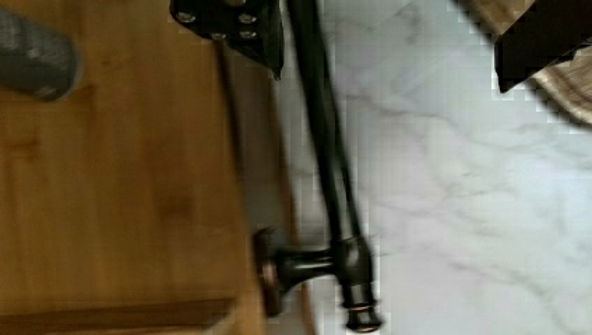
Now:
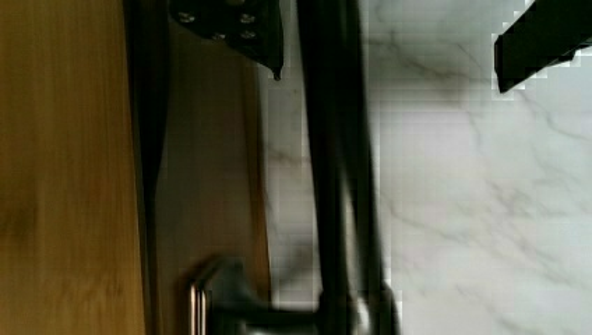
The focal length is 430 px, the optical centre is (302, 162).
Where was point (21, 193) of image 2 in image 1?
[183, 192]
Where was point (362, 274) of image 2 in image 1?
[350, 226]
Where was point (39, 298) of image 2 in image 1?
[196, 239]
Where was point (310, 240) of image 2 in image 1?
[323, 224]
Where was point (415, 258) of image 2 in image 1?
[392, 230]
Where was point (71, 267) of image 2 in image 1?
[210, 223]
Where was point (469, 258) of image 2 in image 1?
[426, 226]
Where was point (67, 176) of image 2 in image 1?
[205, 182]
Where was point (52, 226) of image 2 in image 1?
[199, 206]
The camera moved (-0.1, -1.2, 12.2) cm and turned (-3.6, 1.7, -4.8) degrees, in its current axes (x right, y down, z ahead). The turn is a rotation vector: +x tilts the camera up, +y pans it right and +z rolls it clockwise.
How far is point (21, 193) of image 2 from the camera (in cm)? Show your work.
In image 1: (183, 192)
Lens distortion: small
With the camera's turn undone = (183, 192) rotated by (3.6, -1.7, 4.8) degrees = (168, 154)
Parallax in x = 168 − 21 = 147 px
Pixels from centre = 168 − 302 = -134 px
Depth = (focal length × move right − pixels from centre × move ahead) ÷ parallax = (430 × (-0.1) − (-134) × 12.2) ÷ 147 = (-43 − (-1634.8)) ÷ 147 = 1591.8 ÷ 147 = 10.8 cm
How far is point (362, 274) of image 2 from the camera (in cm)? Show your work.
In image 1: (350, 226)
Lens distortion: small
With the camera's turn undone = (350, 226) rotated by (3.6, -1.7, 4.8) degrees = (332, 202)
Parallax in y = 202 − 274 = -72 px
Pixels from centre = 202 − 162 = 40 px
Depth = (focal length × move down − pixels from centre × move ahead) ÷ parallax = (430 × (-1.2) − 40 × 12.2) ÷ (-72) = (-516 − 488) ÷ (-72) = -1004 ÷ (-72) = 13.9 cm
